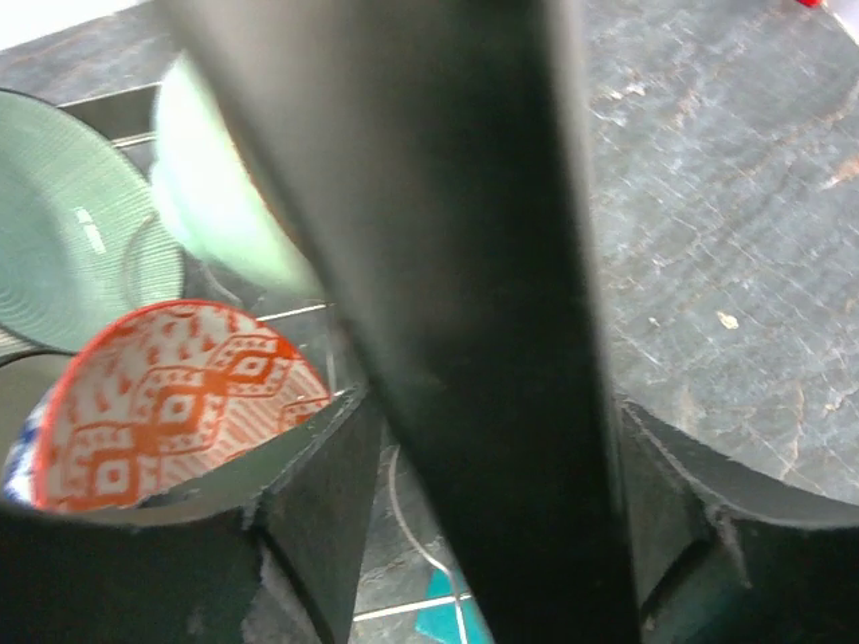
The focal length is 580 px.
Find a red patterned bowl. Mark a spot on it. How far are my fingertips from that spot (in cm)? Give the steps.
Where the fingertips would meet: at (483, 389), depth: about 15.0 cm
Red patterned bowl: at (189, 383), depth: about 19.2 cm
Ahead = object depth - fingertip depth = 19.2 - 15.0 = 4.2 cm
Right of the fingertips: about -9.8 cm
Down from the fingertips: about 0.3 cm
Distance = sqrt(ahead^2 + right^2 + down^2) = sqrt(4.2^2 + (-9.8)^2 + 0.3^2) = 10.7 cm
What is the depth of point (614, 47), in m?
0.349
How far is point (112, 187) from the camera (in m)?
0.274
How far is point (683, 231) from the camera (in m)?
0.295
